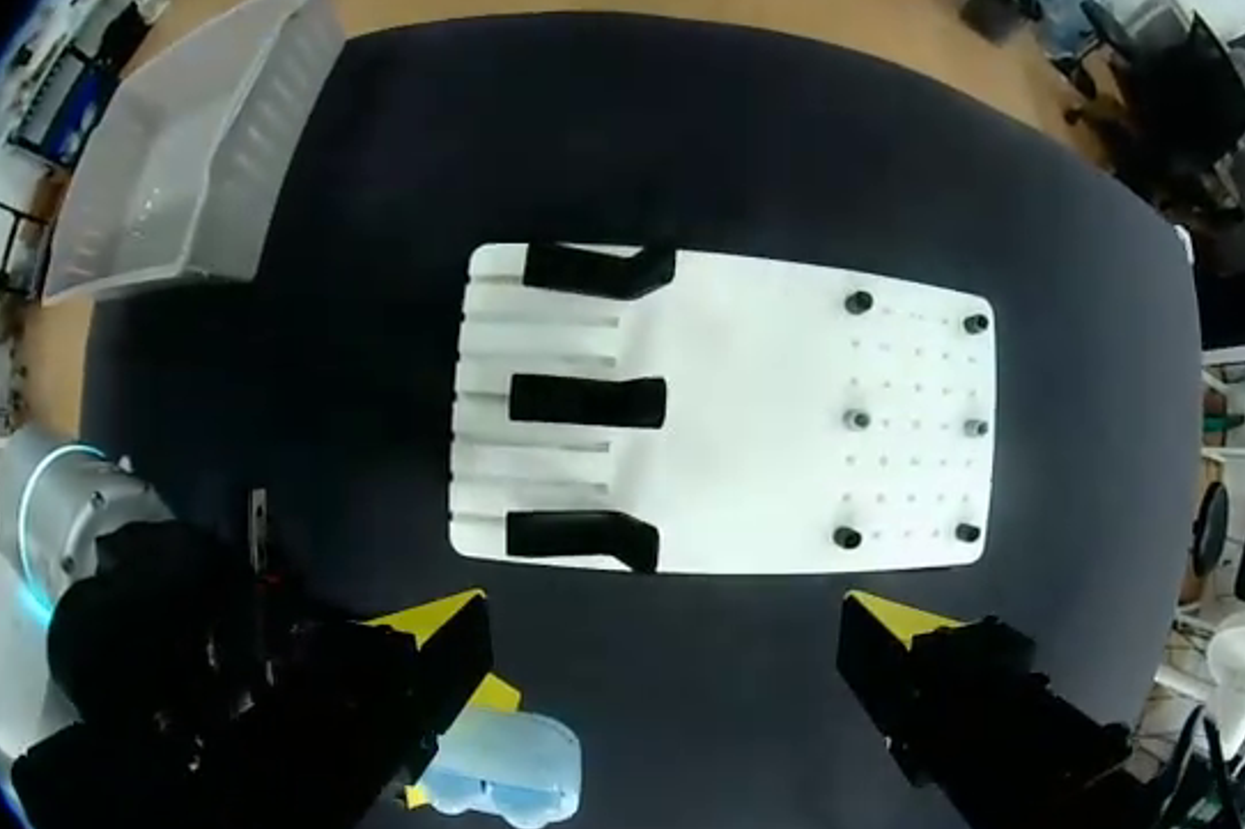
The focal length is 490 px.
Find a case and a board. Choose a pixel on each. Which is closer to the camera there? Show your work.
Case: pixel (506, 768), depth ≈ 8.9 cm
Board: pixel (740, 448), depth ≈ 23.2 cm
Depths: 8.9 < 23.2
Answer: case
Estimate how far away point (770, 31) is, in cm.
24.4
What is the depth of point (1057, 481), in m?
0.258
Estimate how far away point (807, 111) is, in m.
0.243
